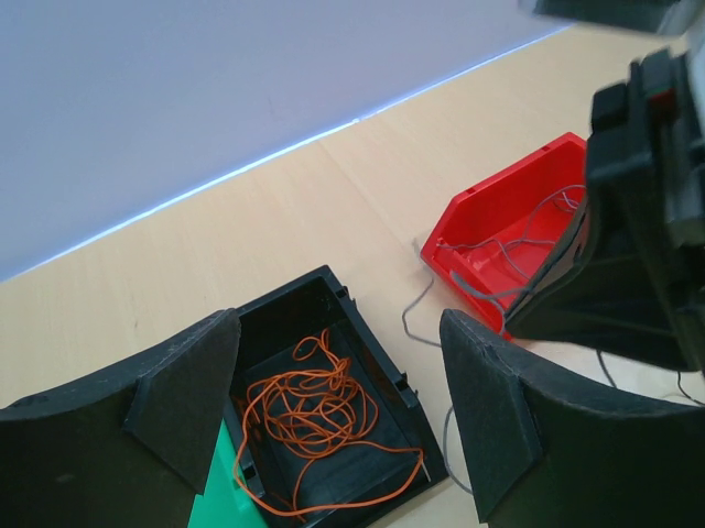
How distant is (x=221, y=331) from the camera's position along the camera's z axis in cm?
13.2

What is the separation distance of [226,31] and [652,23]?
0.443 metres

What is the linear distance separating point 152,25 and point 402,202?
304mm

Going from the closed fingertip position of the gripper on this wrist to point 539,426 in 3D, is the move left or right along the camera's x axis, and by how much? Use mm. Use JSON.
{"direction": "right", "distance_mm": 37}

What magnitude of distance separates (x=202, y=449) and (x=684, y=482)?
0.107m

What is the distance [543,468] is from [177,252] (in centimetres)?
48.7

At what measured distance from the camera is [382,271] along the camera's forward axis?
0.438m

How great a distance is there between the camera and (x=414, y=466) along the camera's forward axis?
0.936 ft

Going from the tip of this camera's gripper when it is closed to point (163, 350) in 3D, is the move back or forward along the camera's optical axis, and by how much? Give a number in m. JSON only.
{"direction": "back", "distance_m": 0.045}

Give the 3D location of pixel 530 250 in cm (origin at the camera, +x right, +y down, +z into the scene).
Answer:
(17.3, -2.0, 42.5)

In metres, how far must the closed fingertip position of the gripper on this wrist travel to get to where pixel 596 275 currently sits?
0.096

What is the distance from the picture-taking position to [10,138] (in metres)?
0.415

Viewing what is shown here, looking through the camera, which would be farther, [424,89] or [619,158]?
[424,89]

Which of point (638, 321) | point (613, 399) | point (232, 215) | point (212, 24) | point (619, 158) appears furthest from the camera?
point (232, 215)

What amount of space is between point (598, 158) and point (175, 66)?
17.60 inches

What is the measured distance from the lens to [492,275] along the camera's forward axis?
1.357 ft

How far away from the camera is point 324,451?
0.332 m

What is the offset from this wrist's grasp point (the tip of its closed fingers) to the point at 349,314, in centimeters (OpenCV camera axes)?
(0.1, 1.7, 17.5)

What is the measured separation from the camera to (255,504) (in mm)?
256

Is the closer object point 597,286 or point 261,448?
point 597,286

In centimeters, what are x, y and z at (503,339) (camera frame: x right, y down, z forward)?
(3.8, 1.8, 11.1)

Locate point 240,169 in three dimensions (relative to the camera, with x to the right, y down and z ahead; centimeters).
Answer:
(-15.0, -13.1, 56.3)

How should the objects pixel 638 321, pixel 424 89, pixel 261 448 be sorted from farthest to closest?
pixel 424 89
pixel 261 448
pixel 638 321

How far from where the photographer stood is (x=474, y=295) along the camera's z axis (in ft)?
1.201

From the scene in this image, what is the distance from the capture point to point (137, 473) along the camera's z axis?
82mm

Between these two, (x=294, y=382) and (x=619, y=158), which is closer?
(x=619, y=158)

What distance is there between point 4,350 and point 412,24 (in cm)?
59.6
